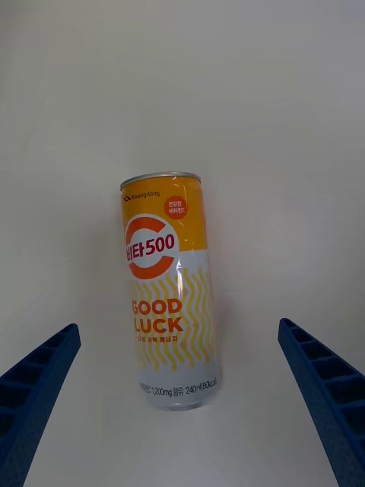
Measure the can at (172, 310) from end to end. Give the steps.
Physical span ≈ 13.2 cm
Edges: (159, 174), (183, 409)
Span in pixels = sqrt((183 - 159)^2 + (409 - 174)^2) = 236 px
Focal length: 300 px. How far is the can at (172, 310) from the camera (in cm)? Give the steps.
Distance from the camera = focal length * physical span / span in pixels = 300 * 13.2 / 236 = 16.8 cm
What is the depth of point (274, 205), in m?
0.20
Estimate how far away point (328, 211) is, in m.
0.20
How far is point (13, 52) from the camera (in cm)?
23.8
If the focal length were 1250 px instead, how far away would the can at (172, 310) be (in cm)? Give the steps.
Distance from the camera = focal length * physical span / span in pixels = 1250 * 13.2 / 236 = 69.9 cm
